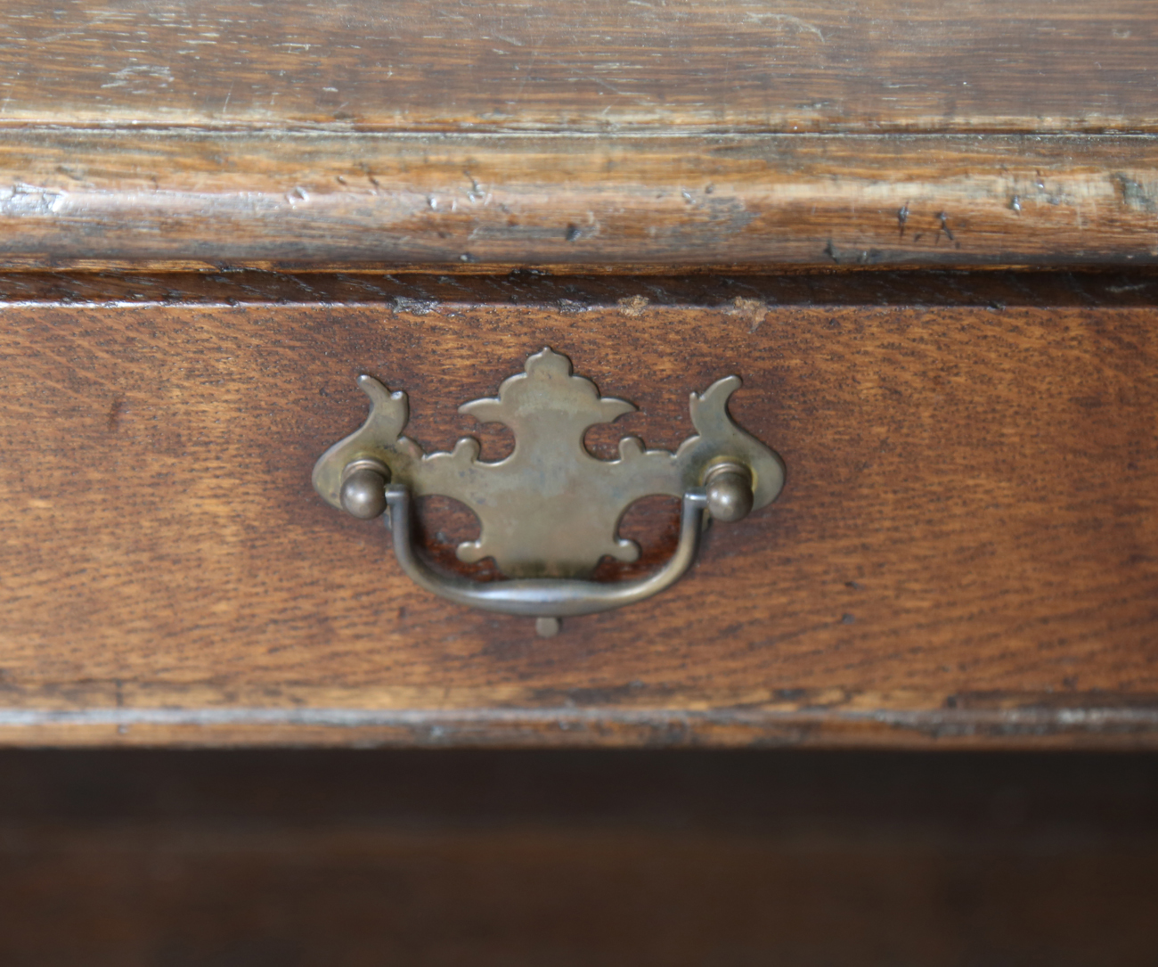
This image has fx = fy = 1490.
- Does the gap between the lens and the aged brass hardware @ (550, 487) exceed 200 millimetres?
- Yes
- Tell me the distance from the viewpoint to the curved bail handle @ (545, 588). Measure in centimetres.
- 30.4 centimetres
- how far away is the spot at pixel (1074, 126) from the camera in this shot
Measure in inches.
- 10.9 inches
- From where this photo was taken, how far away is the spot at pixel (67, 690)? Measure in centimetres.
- 33.6 centimetres
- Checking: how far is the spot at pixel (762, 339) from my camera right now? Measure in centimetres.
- 28.2 centimetres
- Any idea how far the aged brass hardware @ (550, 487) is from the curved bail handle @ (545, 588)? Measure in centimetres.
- 2.1 centimetres
